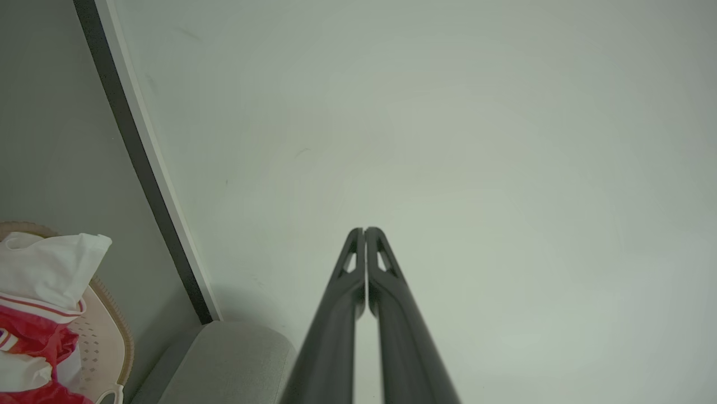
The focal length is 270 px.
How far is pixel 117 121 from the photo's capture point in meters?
0.537

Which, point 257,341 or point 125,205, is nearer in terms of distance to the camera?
point 125,205

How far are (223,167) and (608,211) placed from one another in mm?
873

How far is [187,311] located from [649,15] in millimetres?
1217

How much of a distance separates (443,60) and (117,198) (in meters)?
0.696

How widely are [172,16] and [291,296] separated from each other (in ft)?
2.224

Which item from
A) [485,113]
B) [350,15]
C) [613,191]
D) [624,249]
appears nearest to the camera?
[350,15]

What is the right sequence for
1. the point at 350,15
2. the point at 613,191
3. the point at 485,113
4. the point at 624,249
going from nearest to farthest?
1. the point at 350,15
2. the point at 485,113
3. the point at 613,191
4. the point at 624,249

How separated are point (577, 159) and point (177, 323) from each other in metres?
1.056

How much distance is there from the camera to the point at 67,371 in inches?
14.77

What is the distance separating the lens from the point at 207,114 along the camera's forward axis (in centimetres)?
53.4

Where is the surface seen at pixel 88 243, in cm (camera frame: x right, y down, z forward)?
(-31.6, 3.6, 30.6)

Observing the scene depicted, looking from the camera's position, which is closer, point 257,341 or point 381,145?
point 381,145

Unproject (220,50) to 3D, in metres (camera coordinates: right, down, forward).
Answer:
(-0.247, -0.289, 0.479)

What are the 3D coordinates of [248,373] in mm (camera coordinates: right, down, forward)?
(-238, 349, 581)

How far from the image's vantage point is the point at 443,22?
451mm

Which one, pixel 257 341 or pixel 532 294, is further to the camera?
pixel 532 294

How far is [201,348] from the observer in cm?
62.5

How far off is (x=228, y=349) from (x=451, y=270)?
58.1 centimetres

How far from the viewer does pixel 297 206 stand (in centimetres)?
63.5

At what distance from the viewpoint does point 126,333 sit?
15.87 inches

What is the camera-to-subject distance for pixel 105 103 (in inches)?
20.19

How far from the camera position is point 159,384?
21.98 inches
